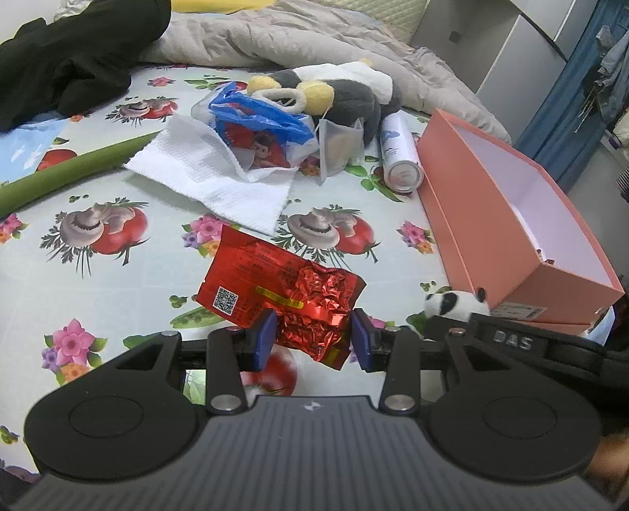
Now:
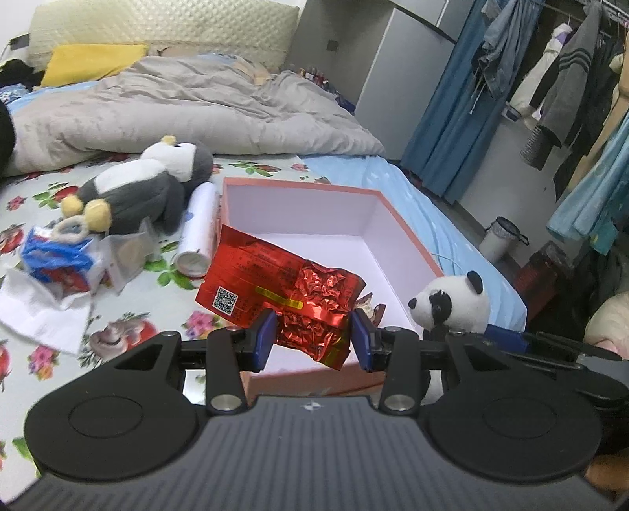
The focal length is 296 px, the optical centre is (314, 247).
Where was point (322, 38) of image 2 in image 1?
[448, 27]
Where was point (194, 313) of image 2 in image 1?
[406, 223]
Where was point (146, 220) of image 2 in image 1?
[361, 120]
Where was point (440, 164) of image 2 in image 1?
hidden
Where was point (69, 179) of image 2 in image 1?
[229, 76]
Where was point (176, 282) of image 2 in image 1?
[380, 191]
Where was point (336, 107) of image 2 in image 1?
[471, 92]
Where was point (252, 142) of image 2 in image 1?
[418, 97]
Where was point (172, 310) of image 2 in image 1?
[384, 215]
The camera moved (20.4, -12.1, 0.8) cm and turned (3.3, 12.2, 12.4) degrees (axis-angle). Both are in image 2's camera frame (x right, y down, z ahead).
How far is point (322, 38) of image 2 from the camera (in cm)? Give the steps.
Same point in image 1: (448, 27)
Lens distortion: too large to triangulate
Estimated depth: about 178.2 cm
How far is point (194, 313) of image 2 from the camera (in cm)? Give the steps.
Same point in image 1: (406, 223)
Lens distortion: too large to triangulate
Estimated depth: about 39.1 cm
